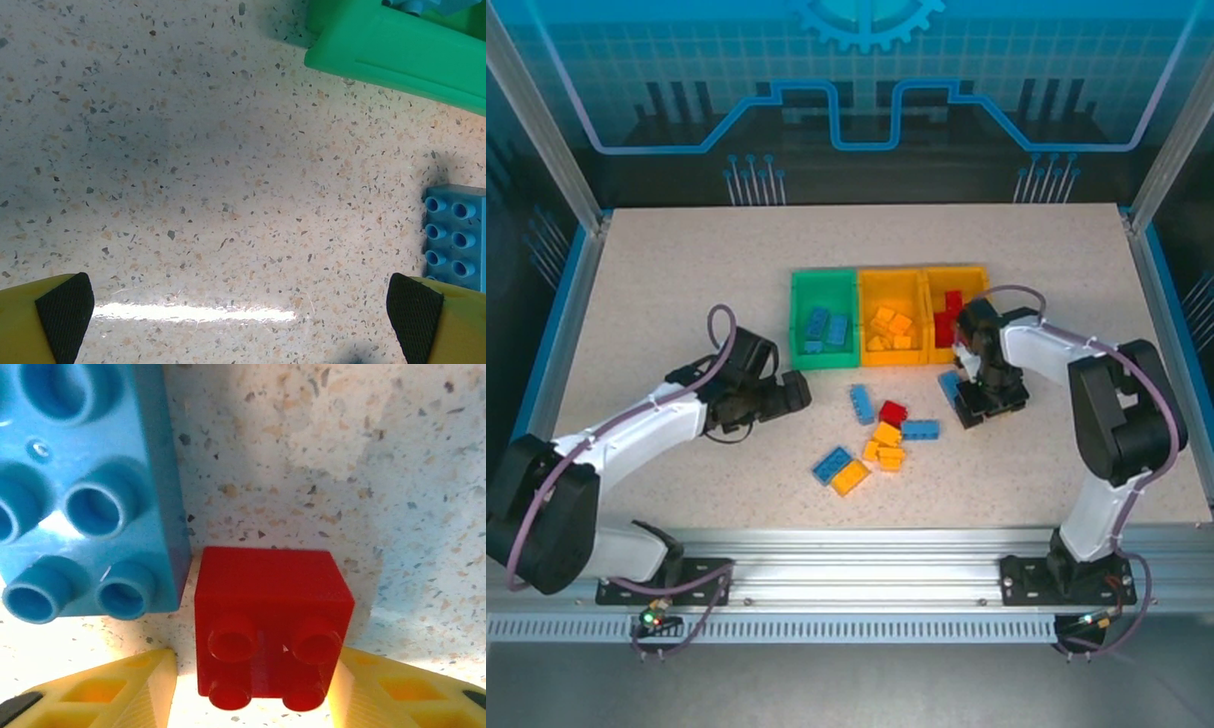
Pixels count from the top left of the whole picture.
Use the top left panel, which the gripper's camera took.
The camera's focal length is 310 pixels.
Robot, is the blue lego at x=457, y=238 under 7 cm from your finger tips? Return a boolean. False
